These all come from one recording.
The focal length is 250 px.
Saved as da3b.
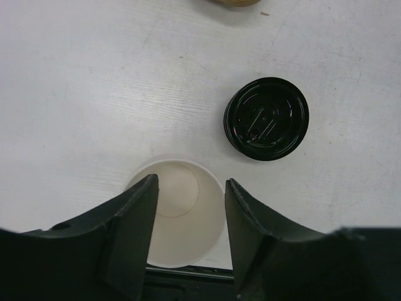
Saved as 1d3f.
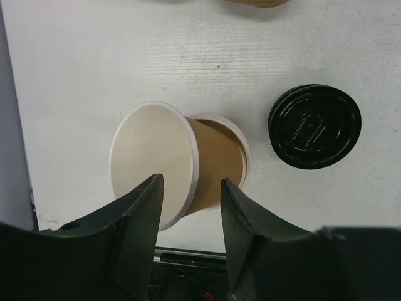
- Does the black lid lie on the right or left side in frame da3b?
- Right.
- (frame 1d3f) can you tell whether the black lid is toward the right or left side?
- Right.
